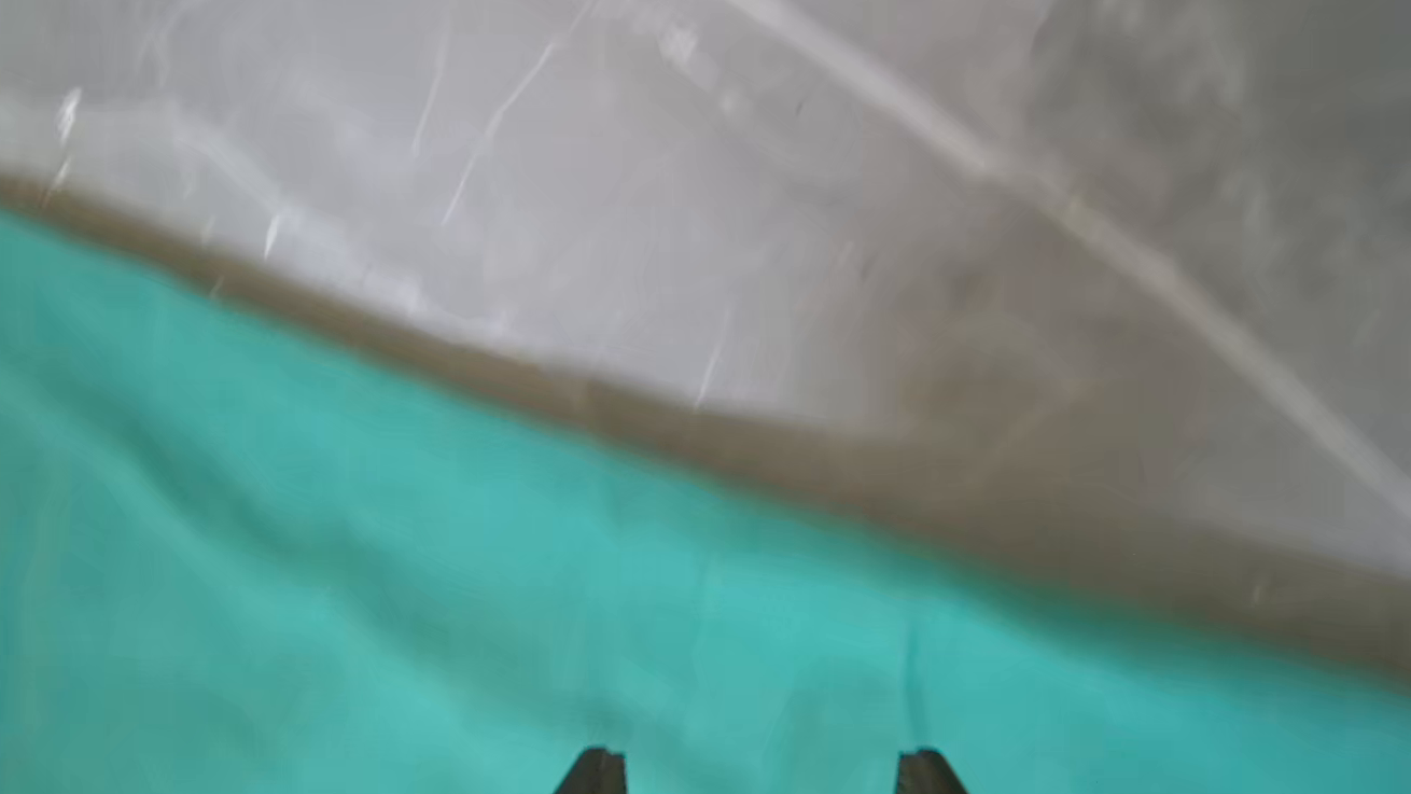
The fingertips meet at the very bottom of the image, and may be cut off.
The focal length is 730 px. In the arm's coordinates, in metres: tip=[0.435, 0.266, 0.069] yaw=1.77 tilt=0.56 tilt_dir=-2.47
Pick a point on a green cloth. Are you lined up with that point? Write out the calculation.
Green cloth: pixel (176, 628)
Going straight down, the gripper lands at: (815, 642)
Gap right in the image ~ -0.170 m
Gap up in the image ~ -0.010 m
Image right, in the arm's axes = (cos(yaw), sin(yaw)) = (cos(1.77), sin(1.77)) = (-0.198, 0.980)
Image up, in the arm's axes = (-sin(yaw), cos(yaw)) = (-0.980, -0.198)
Move = gap right * image right + gap up * image up = -0.170 * (-0.198, 0.980) + (-0.010) * (-0.980, -0.198) = (0.043, -0.165) m
Target = tip + move = (0.435, 0.266) + (0.043, -0.165) = (0.478, 0.101) m
Distance to move = sqrt(0.043**2 + (-0.165)**2) = 0.171 m
Lined up (within 0.02 m)? 0.171 >= 0.02, so no
